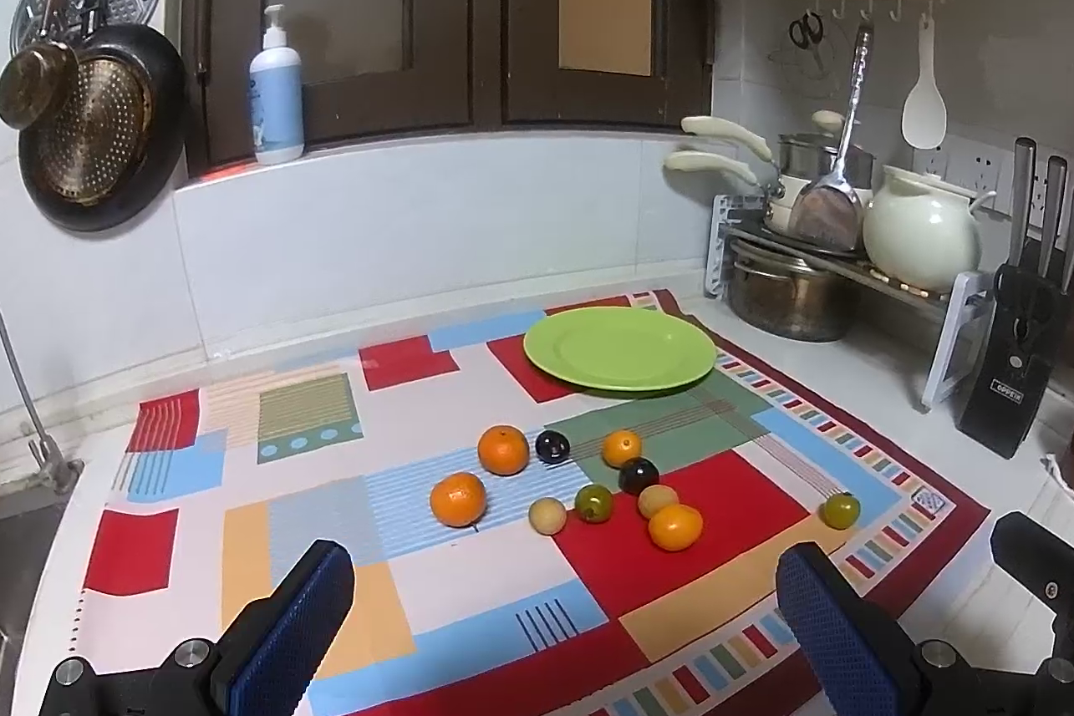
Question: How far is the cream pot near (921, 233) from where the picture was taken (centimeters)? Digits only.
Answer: 43.4

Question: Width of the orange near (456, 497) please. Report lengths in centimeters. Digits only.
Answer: 3.9

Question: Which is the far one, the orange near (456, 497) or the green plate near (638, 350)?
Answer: green plate

